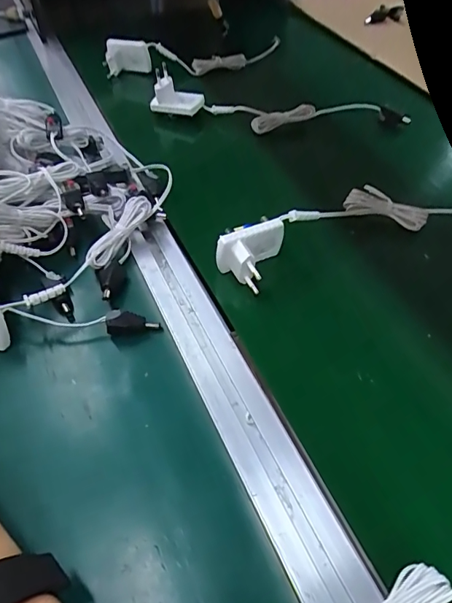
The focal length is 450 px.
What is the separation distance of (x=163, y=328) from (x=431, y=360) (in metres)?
0.290

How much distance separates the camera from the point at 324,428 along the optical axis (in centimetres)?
45.3

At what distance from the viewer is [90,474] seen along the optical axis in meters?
0.277

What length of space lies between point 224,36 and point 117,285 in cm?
58.1

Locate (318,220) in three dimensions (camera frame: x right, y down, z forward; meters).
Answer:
(0.084, -0.073, 0.404)

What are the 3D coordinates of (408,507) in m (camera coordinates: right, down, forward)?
(0.185, 0.208, 0.454)

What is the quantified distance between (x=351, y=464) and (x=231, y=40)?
2.263 ft

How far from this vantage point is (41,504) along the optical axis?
0.871 feet

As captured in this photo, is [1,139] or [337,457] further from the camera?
[337,457]

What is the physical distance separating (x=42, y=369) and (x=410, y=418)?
1.181ft

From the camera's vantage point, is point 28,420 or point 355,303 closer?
point 28,420

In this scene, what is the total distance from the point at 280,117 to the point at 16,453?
0.442 meters

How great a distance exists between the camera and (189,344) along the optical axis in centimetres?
33.5

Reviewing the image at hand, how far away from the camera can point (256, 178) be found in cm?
52.3

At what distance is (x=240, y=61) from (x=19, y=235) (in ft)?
1.434

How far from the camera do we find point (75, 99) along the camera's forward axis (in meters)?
0.610

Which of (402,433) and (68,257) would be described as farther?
(402,433)

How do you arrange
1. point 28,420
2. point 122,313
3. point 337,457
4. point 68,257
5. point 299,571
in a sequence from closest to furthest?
point 299,571, point 28,420, point 122,313, point 68,257, point 337,457

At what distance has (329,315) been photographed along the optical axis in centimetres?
41.9

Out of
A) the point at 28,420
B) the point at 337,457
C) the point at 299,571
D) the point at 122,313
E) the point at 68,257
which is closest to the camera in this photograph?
the point at 299,571

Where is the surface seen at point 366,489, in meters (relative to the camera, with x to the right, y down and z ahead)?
(0.144, 0.193, 0.460)

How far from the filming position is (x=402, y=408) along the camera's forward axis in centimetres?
46.3

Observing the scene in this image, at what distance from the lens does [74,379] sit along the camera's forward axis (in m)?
0.319
